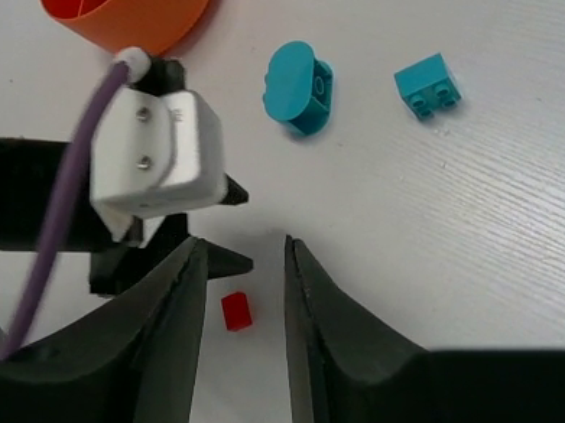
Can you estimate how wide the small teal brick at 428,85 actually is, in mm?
About 32 mm
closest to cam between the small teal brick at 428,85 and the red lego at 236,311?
The small teal brick
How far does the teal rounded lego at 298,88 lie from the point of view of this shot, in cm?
About 40.1 cm
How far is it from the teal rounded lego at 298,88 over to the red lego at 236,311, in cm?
About 16.4 cm
